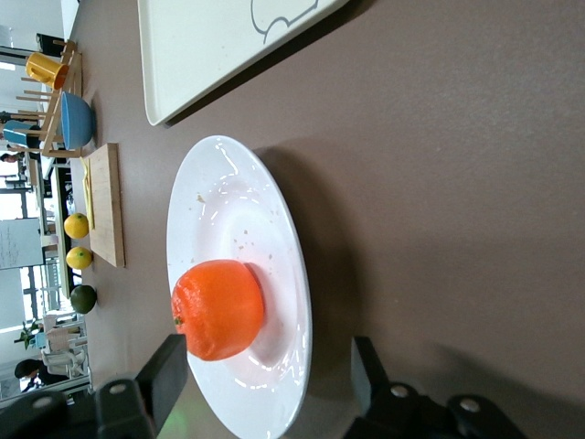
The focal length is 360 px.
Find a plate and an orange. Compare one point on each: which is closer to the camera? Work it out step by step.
Plate: pixel (228, 210), depth: about 30.5 cm
Orange: pixel (218, 305), depth: about 25.0 cm
Depths: 25.0 < 30.5
Answer: orange
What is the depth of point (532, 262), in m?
0.131
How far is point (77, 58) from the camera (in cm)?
91.7
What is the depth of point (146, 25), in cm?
44.3
